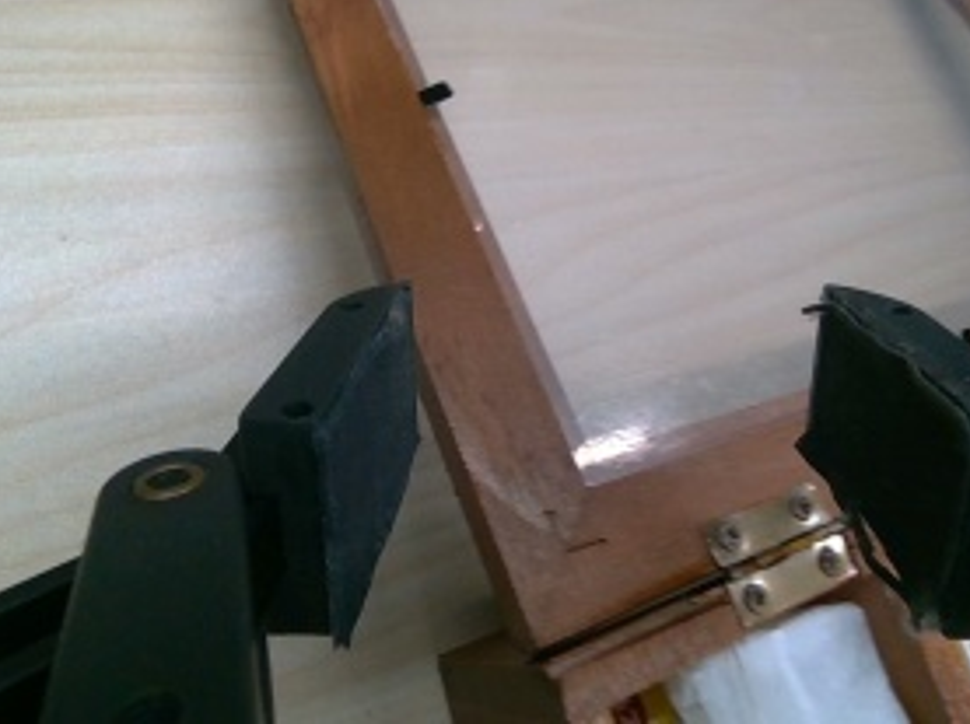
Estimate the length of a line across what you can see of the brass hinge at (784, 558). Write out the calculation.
Actual size ≈ 1.5 cm
Edges: (762, 505), (802, 602)
Size in the image = √((802 − 762)² + (602 − 505)²) = 105 px
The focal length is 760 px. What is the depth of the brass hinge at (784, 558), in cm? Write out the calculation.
Distance = focal length × actual size / size in the image = 760 × 1.5 / 105 = 10.9 cm
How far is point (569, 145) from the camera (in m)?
0.196
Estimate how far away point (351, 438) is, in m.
0.073
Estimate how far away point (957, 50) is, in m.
0.300
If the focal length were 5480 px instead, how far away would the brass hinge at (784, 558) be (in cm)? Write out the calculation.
Distance = focal length × actual size / size in the image = 5480 × 1.5 / 105 = 78.3 cm
